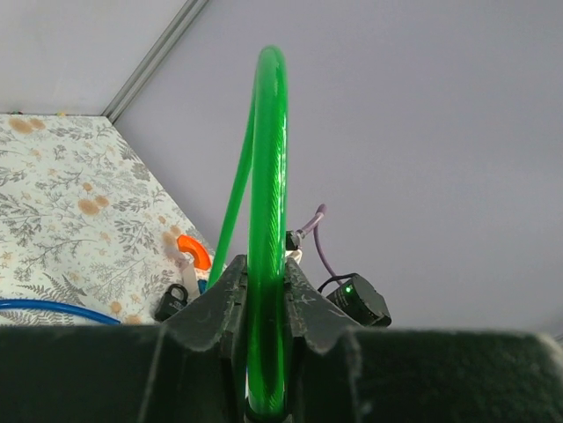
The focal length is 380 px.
<question>Of point (76,164) and point (441,397), which is a longer way from the camera?</question>
<answer>point (76,164)</answer>
<question>point (457,38) vs point (19,226), which is further away</question>
<answer>point (457,38)</answer>
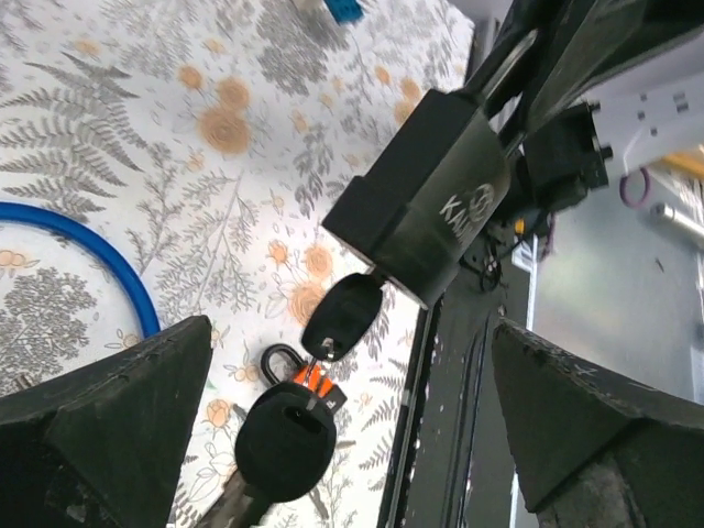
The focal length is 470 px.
<question>Of point (231,294) and point (345,305), which is a longer way from the camera?</question>
<answer>point (231,294)</answer>
<question>point (83,330) vs point (190,154), which is further away</question>
<answer>point (190,154)</answer>
